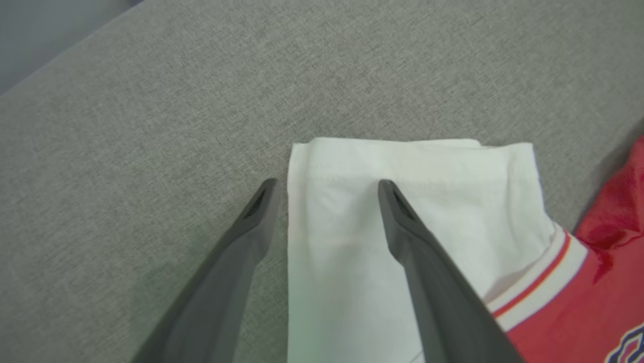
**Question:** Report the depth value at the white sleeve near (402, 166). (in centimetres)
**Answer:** The distance from the camera to the white sleeve near (402, 166) is 11.7 cm.

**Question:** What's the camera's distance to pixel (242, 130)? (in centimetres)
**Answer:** The distance between the camera and pixel (242, 130) comes out to 11.5 cm.

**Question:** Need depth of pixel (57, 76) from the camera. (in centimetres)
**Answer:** Pixel (57, 76) appears at a camera distance of 11.6 cm.

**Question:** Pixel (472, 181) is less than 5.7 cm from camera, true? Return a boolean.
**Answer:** false

